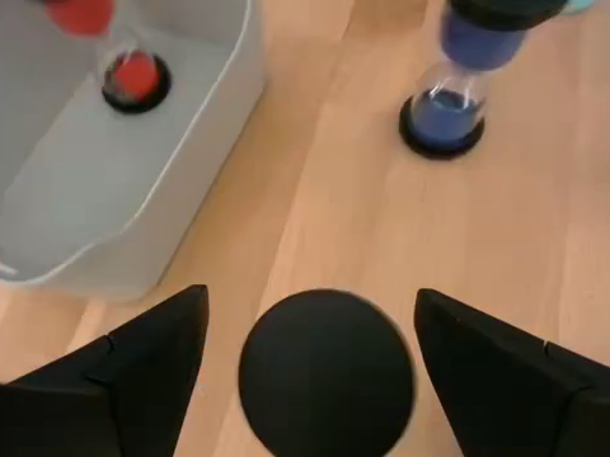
**What left-right and up-down translation of the end effector aligns it with the red-sand hourglass located at (134, 76), leaving depth alone (inches)?**
3.8 inches left and 2.3 inches up.

**How far must the jaws travel forward to reach the level of the white bin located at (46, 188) (inches)?**
6.1 inches.

**My fingers vs the white bin: how far apart, left to right (inches)?**
6.0 inches left.

**What's the remaining forward stroke to the red-sand hourglass located at (134, 76) (inches)?**
7.0 inches.

